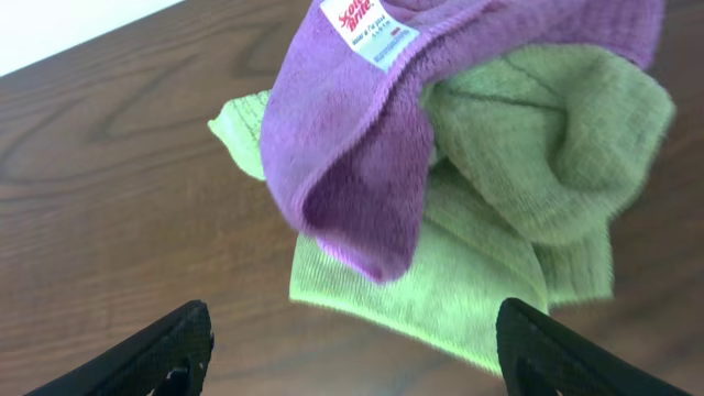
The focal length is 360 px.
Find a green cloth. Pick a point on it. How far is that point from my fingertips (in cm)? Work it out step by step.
Where the fingertips would meet: at (348, 327), depth ≈ 9.5 cm
Green cloth: at (551, 119), depth ≈ 16.5 cm
Ahead = object depth - fingertip depth = 16.5 - 9.5 = 7.0 cm
Right of the fingertips ≈ 9.5 cm
Down from the fingertips ≈ -7.1 cm
Straight-line distance = √(ahead² + right² + down²) = √(7.0² + 9.5² + (-7.1)²) = 13.8 cm
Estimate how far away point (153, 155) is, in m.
0.268
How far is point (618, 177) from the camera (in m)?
0.148
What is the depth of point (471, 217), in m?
0.169
